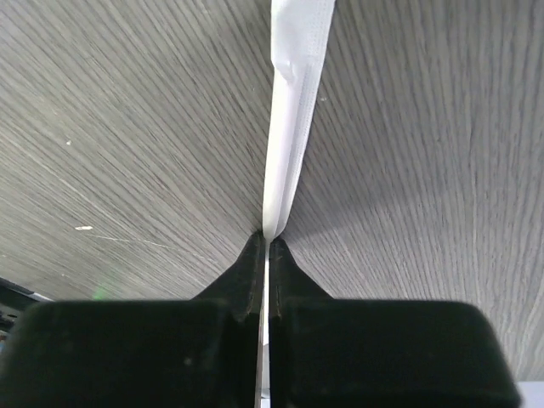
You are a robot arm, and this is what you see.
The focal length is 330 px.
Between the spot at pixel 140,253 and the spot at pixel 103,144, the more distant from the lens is the spot at pixel 140,253.
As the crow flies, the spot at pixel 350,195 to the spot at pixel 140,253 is 109 mm.
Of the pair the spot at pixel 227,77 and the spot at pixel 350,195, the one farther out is the spot at pixel 350,195.
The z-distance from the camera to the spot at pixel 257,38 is 81 mm.
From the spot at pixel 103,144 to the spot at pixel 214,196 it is 42 mm.
